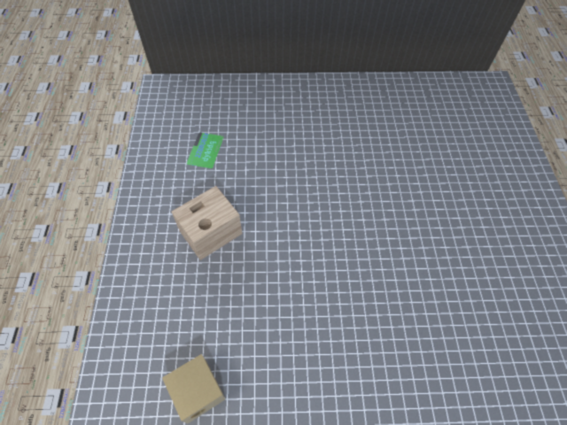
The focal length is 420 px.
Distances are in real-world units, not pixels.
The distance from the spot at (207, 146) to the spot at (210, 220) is 0.23 m.
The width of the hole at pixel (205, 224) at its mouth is 0.02 m.
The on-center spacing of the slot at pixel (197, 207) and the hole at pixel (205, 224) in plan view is 0.04 m.
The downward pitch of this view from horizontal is 59°.
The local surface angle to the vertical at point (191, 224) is 90°.
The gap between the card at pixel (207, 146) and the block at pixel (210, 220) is 0.09 m.
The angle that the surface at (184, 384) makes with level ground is 0°.
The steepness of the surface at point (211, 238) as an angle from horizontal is 90°.
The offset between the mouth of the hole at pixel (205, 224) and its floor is 0.02 m.
